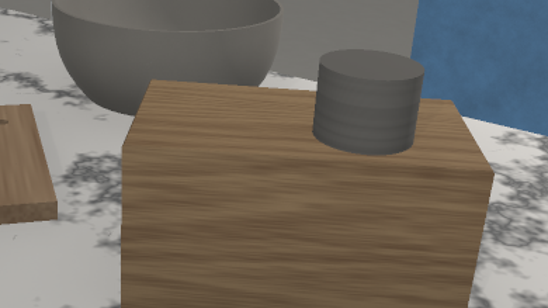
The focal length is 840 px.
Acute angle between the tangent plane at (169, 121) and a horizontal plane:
0°
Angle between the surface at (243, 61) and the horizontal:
82°
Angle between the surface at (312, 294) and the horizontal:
90°
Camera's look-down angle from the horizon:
23°
